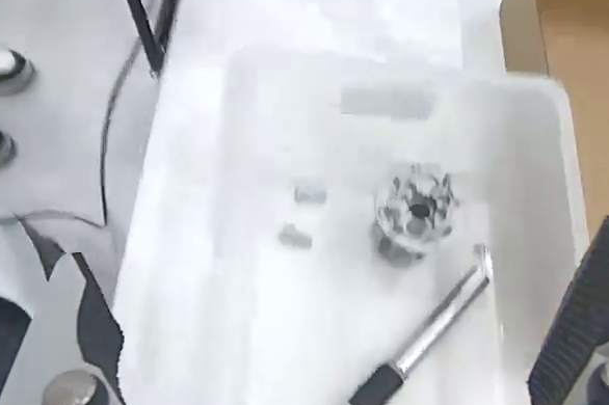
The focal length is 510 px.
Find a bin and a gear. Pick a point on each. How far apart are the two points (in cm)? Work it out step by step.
Bin: pixel (250, 69), depth ≈ 30.8 cm
Gear: pixel (416, 209), depth ≈ 30.5 cm
Gap in the image plane ≈ 13.2 cm
Depth gap = 30.8 − 30.5 = 0.3 cm
Straight-line distance = √(gap in the image plane² + depth gap²) = √(13.2² + 0.3²) = 13.2 cm
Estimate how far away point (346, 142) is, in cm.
36.4
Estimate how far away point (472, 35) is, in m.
0.43
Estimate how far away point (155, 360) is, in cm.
30.1
